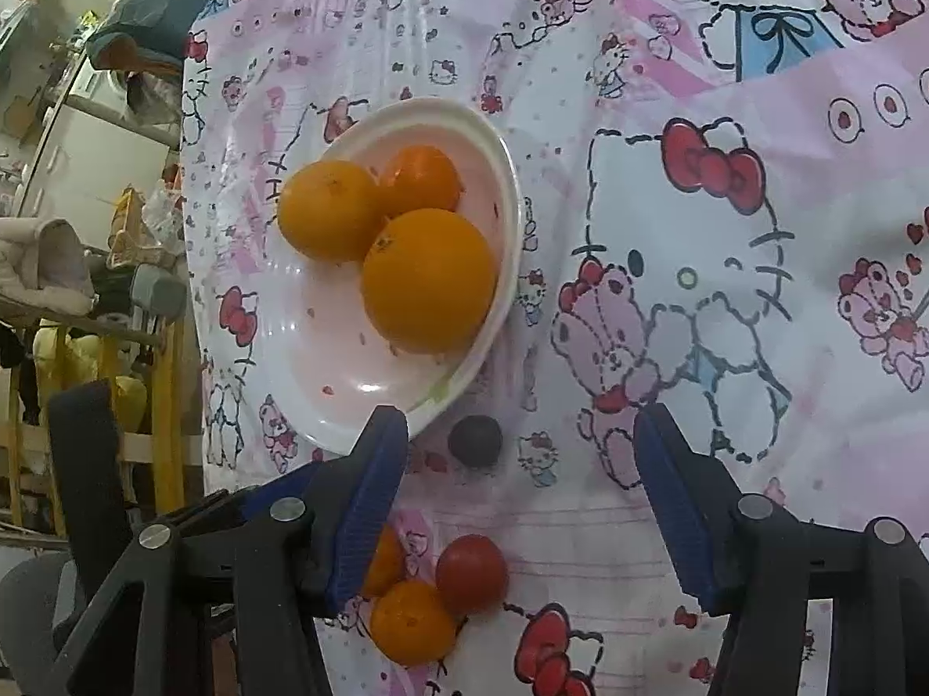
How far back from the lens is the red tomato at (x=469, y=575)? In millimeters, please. 176 millimeters
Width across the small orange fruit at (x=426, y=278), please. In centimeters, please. 5.6 centimeters
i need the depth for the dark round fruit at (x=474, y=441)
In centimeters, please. 20.8 centimeters
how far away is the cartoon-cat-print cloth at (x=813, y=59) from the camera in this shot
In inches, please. 6.1 inches
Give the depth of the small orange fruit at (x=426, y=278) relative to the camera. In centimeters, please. 18.7 centimeters
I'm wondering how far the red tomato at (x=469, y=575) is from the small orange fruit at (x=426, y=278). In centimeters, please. 12.4 centimeters
